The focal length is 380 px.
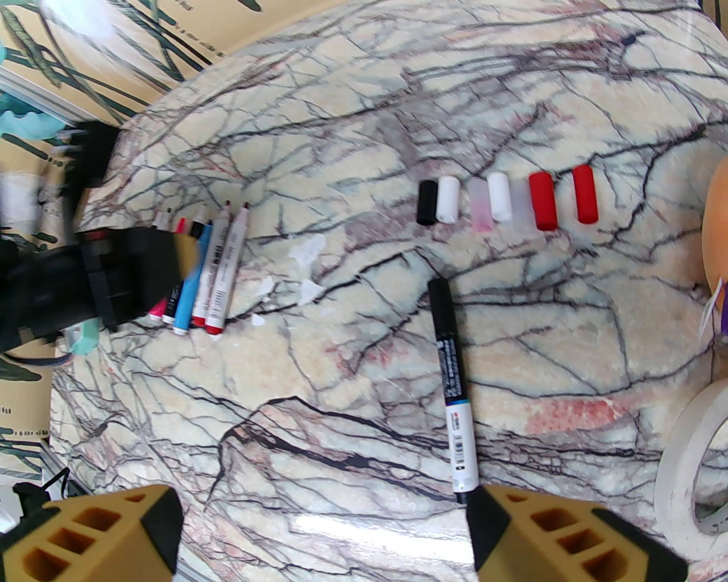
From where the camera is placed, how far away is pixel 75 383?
50.9 cm

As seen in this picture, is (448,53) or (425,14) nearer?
(448,53)

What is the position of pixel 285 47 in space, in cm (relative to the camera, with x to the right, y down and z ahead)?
(-5.8, -33.2, 43.1)

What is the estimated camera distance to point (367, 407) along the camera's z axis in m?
0.257

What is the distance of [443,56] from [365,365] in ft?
0.949

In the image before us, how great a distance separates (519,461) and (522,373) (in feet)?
0.182

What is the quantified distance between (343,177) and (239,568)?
366 millimetres

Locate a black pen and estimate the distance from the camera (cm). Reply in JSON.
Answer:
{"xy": [453, 391], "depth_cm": 21.5}

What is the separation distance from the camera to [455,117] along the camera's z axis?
0.274m

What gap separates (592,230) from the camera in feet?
0.662

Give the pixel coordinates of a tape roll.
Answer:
(682, 455)

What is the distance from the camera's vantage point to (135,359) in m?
0.418

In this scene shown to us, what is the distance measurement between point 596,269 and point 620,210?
0.048 meters

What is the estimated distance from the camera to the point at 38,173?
24.04 inches

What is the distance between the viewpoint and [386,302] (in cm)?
27.0

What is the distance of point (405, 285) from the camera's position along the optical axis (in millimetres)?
265

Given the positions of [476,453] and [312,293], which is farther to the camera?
[312,293]

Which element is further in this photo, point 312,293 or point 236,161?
point 236,161

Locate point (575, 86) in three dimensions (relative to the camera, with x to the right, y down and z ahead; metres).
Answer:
(0.202, -0.170, 0.222)
